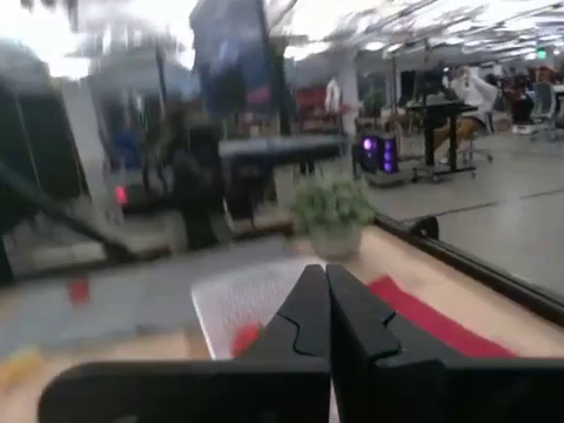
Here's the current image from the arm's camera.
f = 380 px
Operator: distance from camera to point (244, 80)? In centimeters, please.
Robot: 113.6 cm
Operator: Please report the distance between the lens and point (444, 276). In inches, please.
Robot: 21.7 in
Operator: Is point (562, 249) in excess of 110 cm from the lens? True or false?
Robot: true
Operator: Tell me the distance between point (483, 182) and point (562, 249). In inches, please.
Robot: 78.4 in
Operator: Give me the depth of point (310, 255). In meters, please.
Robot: 0.680 m
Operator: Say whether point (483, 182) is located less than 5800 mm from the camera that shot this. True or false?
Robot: true
